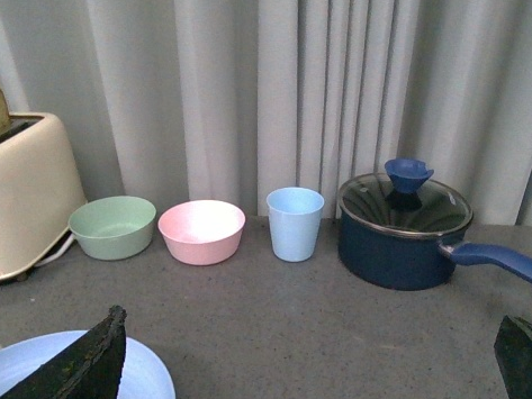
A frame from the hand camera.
Q: Swinging the camera right or left: which one points it more away from the long handle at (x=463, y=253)?
1. left
2. right
A: 1
Q: Turning the photo upside down by flipping it top to bottom, on which side would the long handle appear, left or right?
1. left
2. right
A: 2
